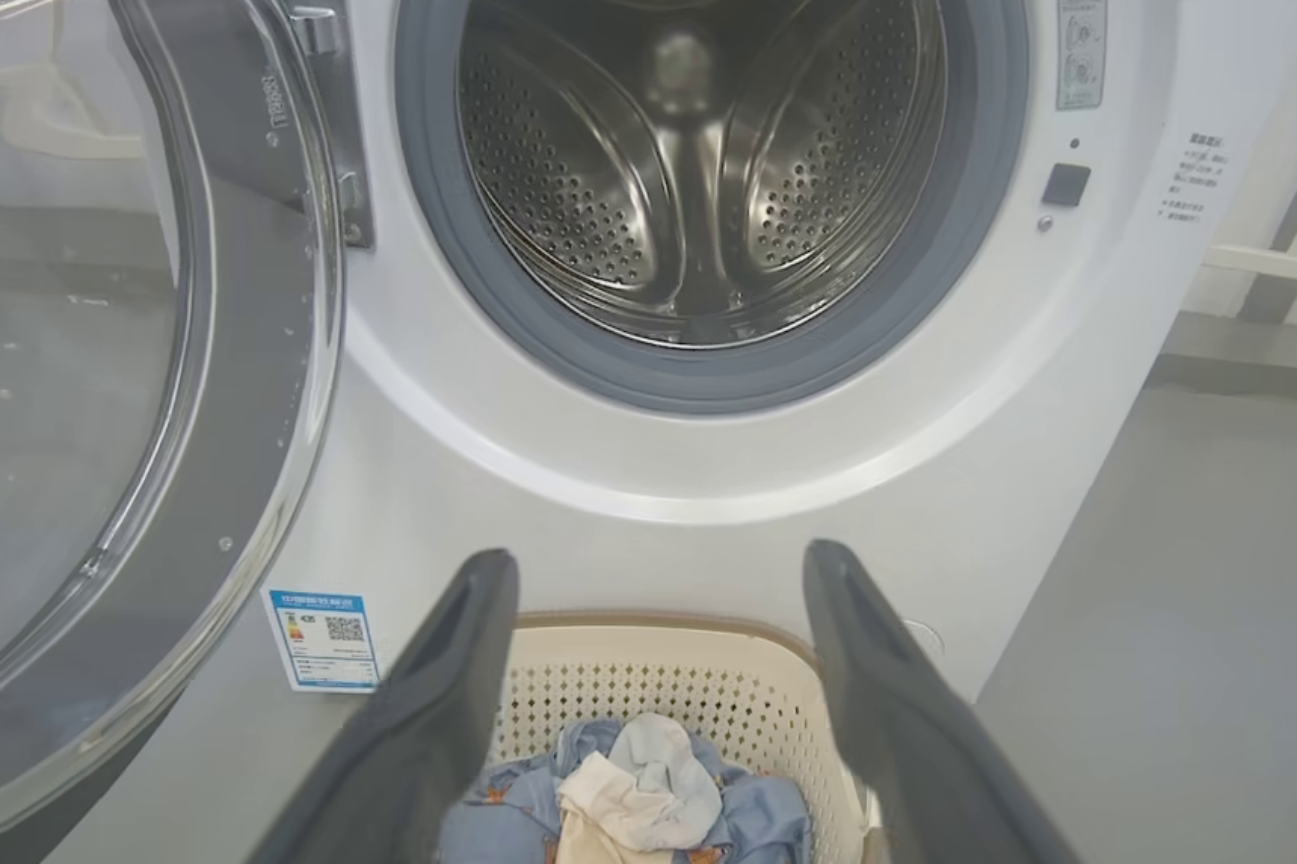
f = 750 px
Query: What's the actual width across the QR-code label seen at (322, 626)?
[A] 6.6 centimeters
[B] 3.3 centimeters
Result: A
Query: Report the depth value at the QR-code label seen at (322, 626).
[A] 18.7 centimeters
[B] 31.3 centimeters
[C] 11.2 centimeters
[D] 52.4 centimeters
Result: D
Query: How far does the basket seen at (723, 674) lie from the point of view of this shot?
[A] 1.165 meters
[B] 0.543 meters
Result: B
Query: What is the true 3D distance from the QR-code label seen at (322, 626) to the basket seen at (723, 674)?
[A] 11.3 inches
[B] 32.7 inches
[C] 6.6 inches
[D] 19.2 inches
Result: A
